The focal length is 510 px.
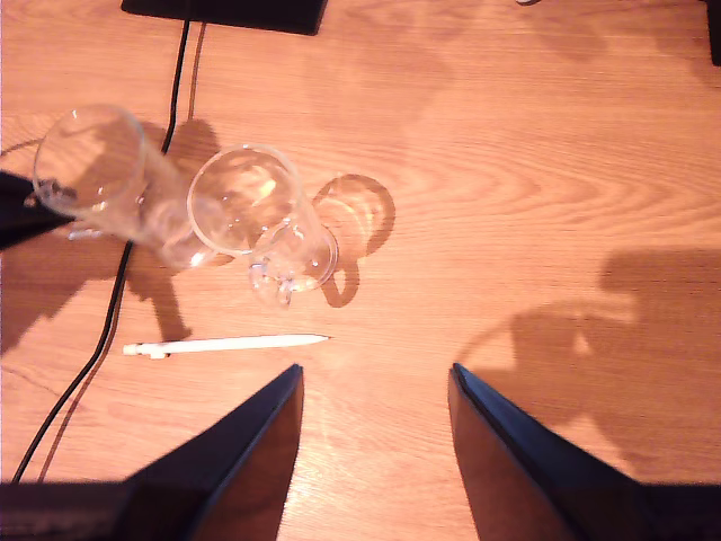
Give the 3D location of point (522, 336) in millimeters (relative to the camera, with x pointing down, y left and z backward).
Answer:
(44, -103, -342)

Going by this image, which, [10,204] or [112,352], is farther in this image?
[112,352]

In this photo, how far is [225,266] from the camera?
0.39 m

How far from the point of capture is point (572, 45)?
15.53 inches

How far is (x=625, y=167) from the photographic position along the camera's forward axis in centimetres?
36.3

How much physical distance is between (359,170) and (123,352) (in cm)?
22.2

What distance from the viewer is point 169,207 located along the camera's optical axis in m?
0.30

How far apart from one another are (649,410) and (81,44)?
541 millimetres

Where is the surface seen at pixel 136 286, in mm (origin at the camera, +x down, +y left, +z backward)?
(12, 176, -393)

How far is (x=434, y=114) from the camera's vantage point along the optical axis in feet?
1.30

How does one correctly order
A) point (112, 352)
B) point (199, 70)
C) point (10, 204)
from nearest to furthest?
point (10, 204) → point (112, 352) → point (199, 70)

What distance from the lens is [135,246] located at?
402 millimetres

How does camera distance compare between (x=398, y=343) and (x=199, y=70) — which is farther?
(x=199, y=70)

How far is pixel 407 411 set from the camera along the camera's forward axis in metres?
0.34

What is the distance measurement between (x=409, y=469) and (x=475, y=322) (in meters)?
0.10

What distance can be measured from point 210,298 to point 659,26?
396 mm

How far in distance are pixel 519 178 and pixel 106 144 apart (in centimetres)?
27.0

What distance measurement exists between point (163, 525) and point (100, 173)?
0.916 feet

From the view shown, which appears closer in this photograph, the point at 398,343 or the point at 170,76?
the point at 398,343

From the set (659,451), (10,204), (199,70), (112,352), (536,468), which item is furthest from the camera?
(199,70)

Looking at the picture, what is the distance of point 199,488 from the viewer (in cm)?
7.4

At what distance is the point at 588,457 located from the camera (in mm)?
87

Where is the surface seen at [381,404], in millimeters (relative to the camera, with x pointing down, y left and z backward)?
(90, -10, -344)
